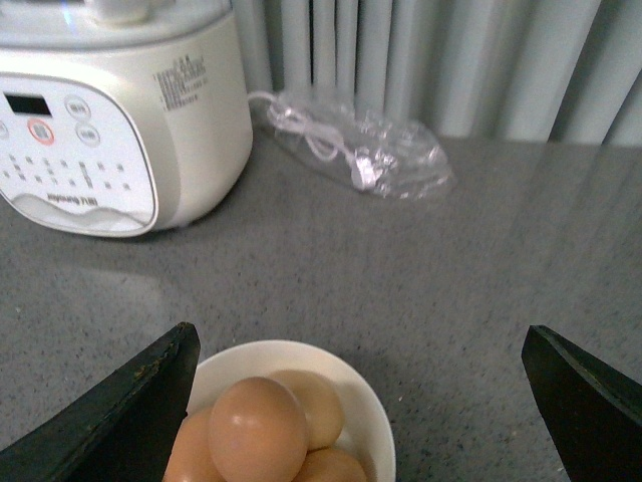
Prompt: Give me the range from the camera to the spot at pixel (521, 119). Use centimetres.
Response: 53.5 cm from the camera.

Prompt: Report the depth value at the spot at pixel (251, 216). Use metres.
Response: 0.406 m, roughly.

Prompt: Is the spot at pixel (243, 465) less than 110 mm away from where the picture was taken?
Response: No.

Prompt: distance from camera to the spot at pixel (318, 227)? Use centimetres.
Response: 39.1 cm.

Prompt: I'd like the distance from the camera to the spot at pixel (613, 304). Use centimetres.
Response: The spot at pixel (613, 304) sits about 31.2 cm away.

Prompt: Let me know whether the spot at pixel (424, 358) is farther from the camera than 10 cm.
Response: Yes.

